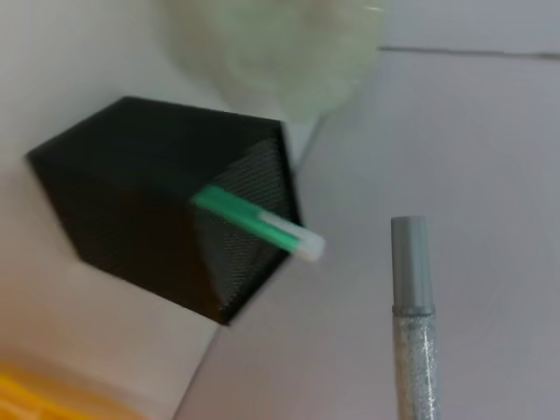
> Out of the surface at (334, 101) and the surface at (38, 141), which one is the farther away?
the surface at (334, 101)
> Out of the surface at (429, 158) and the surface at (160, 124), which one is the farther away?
the surface at (429, 158)
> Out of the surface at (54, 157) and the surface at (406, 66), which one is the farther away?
the surface at (406, 66)
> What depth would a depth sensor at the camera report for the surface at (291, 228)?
roughly 275 mm
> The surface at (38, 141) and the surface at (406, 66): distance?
roughly 319 mm
